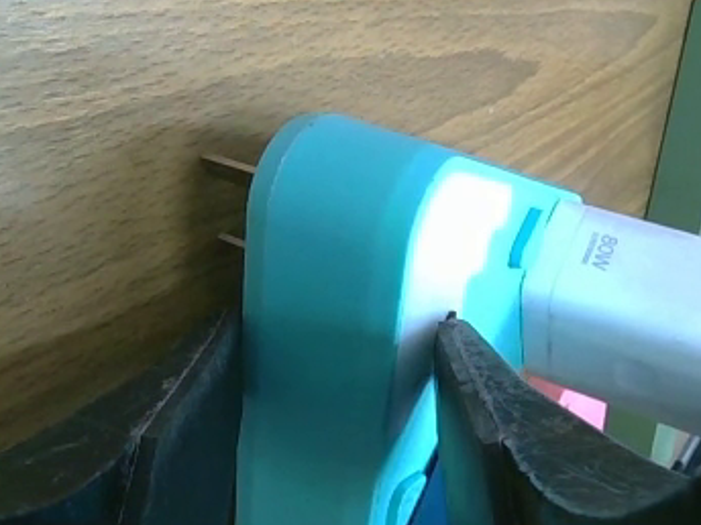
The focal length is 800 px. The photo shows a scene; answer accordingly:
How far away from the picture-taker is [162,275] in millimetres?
150

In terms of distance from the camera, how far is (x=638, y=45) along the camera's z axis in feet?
1.151

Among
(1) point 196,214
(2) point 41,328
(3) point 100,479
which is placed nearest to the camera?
(3) point 100,479

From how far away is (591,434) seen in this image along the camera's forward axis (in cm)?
8.9

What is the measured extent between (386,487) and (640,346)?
2.83 inches

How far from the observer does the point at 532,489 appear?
0.226 feet

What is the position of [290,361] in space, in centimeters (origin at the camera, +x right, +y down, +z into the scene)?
(-1.0, 1.7, 13.8)

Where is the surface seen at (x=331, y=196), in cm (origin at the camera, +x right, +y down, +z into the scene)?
(-0.3, -1.1, 12.8)

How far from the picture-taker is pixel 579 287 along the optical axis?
18.0 centimetres

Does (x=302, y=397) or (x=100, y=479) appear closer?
(x=100, y=479)

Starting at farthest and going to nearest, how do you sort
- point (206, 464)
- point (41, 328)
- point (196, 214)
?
point (196, 214), point (41, 328), point (206, 464)

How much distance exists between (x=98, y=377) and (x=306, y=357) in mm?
38

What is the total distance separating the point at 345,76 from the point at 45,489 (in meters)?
0.131

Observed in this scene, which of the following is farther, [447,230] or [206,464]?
[447,230]

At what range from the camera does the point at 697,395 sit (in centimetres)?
17.8

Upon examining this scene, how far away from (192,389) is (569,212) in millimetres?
107

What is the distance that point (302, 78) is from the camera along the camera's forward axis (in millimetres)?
172

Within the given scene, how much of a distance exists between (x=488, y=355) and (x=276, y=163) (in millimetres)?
47

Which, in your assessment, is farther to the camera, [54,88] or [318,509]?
[318,509]

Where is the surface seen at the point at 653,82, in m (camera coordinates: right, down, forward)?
(0.146, -0.087, 0.377)

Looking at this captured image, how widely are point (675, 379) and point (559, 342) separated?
2.7 centimetres

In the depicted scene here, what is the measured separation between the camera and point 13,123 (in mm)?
120

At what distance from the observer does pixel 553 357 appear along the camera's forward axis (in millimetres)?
191
